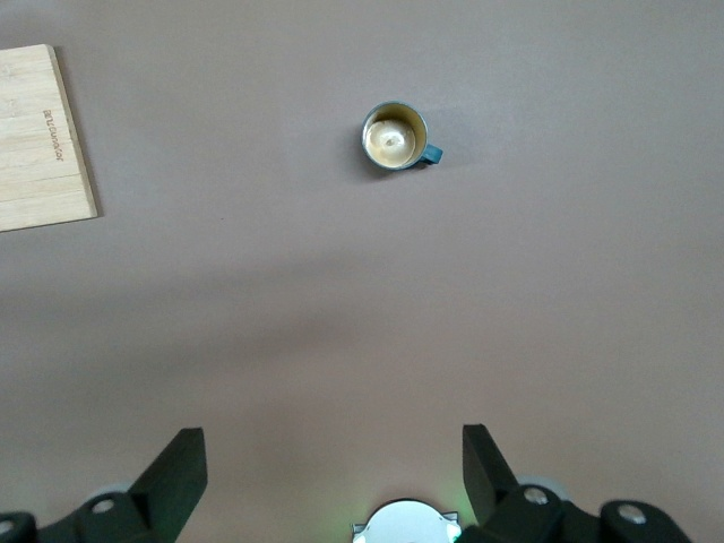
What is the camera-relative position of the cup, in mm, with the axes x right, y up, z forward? 45, 185, 626
